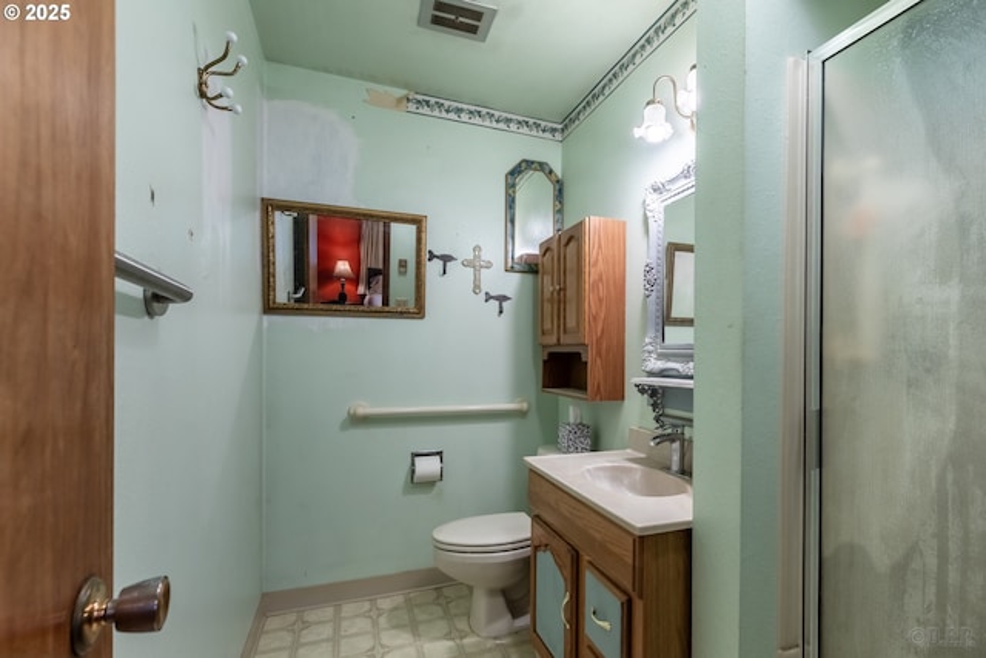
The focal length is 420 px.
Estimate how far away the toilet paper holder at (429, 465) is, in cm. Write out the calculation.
Endpoints: (427, 451), (427, 484)
Actual size ≈ 17.2 cm
Size in the image = 484 - 451 = 33 px
Depth = focal length × actual size / size in the image = 420 × 17.2 / 33 = 218.9 cm
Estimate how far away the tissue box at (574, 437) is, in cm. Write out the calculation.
Endpoints: (557, 437), (592, 437)
Actual size ≈ 17.1 cm
Size in the image = 592 - 557 = 35 px
Depth = focal length × actual size / size in the image = 420 × 17.1 / 35 = 205.2 cm
